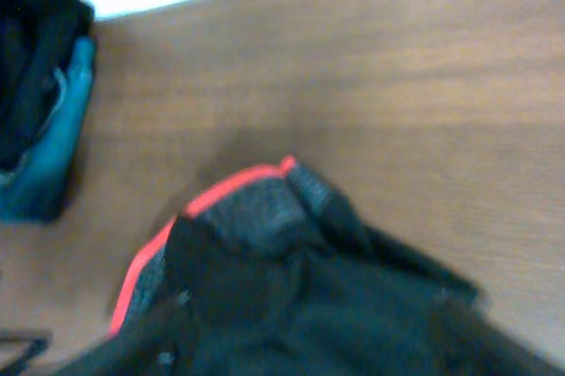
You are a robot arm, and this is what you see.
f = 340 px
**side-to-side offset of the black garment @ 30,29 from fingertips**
left: 29.7 cm

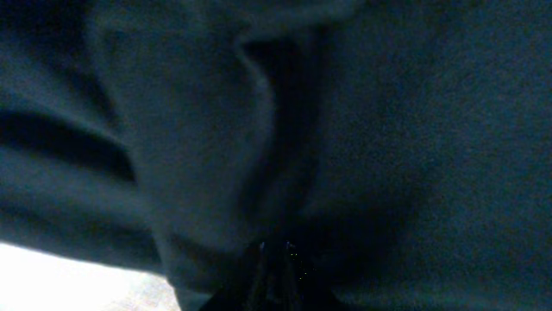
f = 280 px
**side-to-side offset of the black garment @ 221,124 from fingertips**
left: 1.9 cm

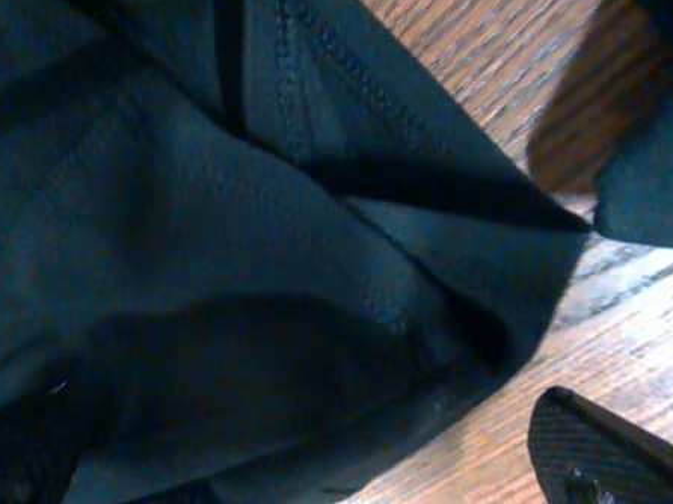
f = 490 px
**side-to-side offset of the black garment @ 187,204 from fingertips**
left: 2.7 cm

